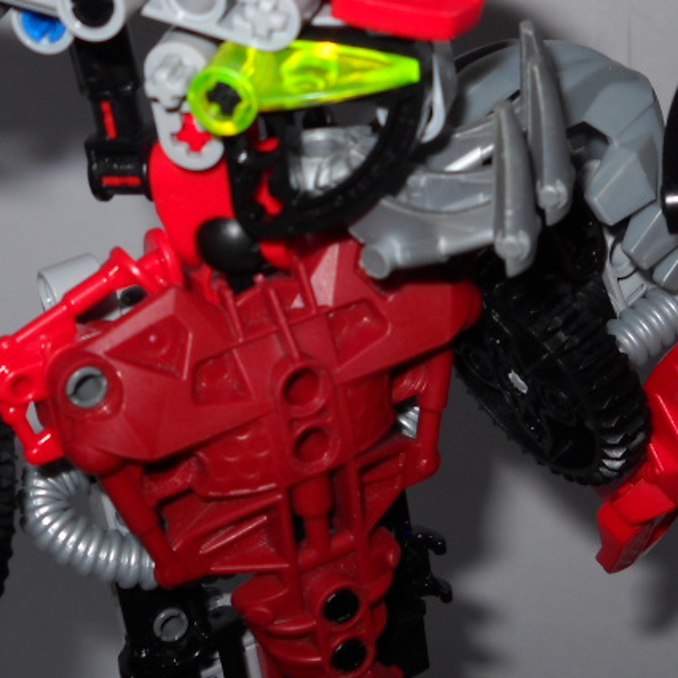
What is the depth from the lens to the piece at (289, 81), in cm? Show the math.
Opposite edges: (193, 118), (413, 56)
Actual size parallel to the image plane ≈ 2.5 cm
Size in pixels = √((413 - 193)² + (118 - 56)²) = 229 px
Focal length ≈ 1790 px
Distance from the camera = focal length × actual size / size in pixels = 1790 × 2.5 / 229 = 19.5 cm
